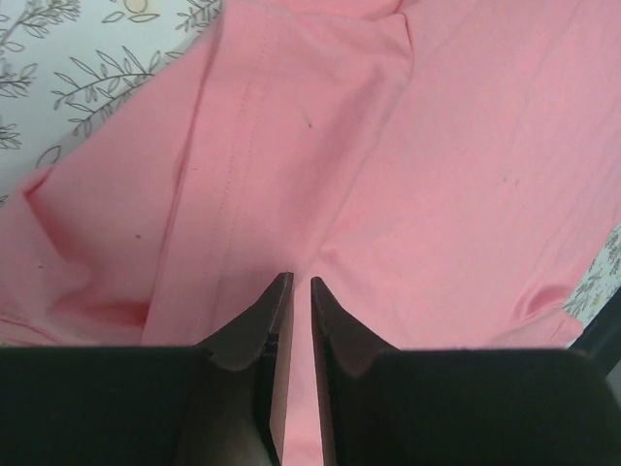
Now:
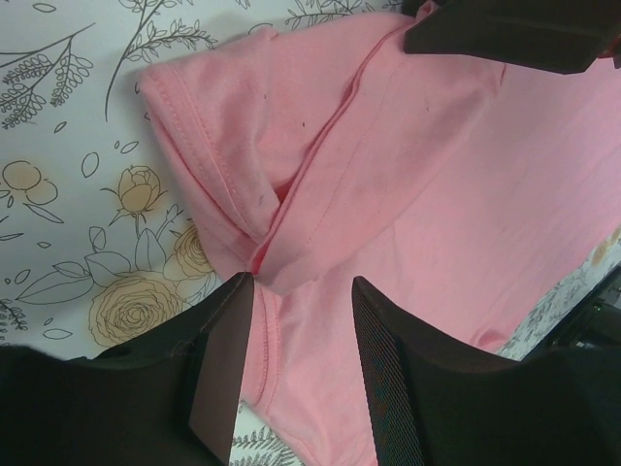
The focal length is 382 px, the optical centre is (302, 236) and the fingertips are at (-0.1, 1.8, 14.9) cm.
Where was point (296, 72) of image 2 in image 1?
[95, 194]
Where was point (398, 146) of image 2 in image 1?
[278, 193]
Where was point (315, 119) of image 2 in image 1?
[154, 220]
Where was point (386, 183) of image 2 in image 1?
[271, 249]
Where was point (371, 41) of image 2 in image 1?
[187, 98]
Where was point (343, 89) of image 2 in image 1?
[174, 170]
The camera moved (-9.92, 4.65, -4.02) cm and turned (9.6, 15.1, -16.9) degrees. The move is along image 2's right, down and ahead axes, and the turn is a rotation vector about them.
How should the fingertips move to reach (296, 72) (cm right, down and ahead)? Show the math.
In image 1: (95, 194)
Lens distortion: small
With the camera's turn undone = (95, 194) rotated by (-9.6, -15.1, 16.9) degrees = (-36, 170)
Shift in x = -36 - 296 = -332 px
Pixels from centre = -36 - 302 = -338 px
Depth = (focal length * move right - pixels from centre * move ahead) / shift = (382 * (-9.92) - (-338) * (-4.02)) / (-332) = (-3789.44 - 1358.76) / (-332) = -5148.2 / (-332) = 15.5 cm
Right of the camera = (x - centre x) * depth / focal length = (296 - 302) * 15.5 / 382 = -0.2 cm
Down from the camera = (y - centre y) * depth / focal length = (72 - 236) * 15.5 / 382 = -6.7 cm
From the fingertips = (right, down, depth) - fingertips = (-0.2, -6.7, 15.5) - (-0.1, 1.8, 14.9) = (-0.1, -8.5, 0.6) cm
Between the fingers? no
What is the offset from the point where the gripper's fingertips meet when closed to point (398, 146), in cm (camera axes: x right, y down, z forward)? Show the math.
In image 1: (278, 193)
Lens distortion: small
With the camera's turn undone = (278, 193) rotated by (-9.6, -15.1, 16.9) degrees = (179, 235)
Shift in x = 179 - 398 = -219 px
Pixels from centre = 179 - 302 = -123 px
Depth = (focal length * move right - pixels from centre * move ahead) / shift = (382 * (-9.92) - (-123) * (-4.02)) / (-219) = (-3789.44 - 494.46) / (-219) = -4283.9 / (-219) = 19.6 cm
Right of the camera = (x - centre x) * depth / focal length = (398 - 302) * 19.6 / 382 = 4.9 cm
Down from the camera = (y - centre y) * depth / focal length = (146 - 236) * 19.6 / 382 = -4.6 cm
From the fingertips = (right, down, depth) - fingertips = (4.9, -4.6, 19.6) - (-0.1, 1.8, 14.9) = (5.0, -6.4, 4.7) cm
Between the fingers? no
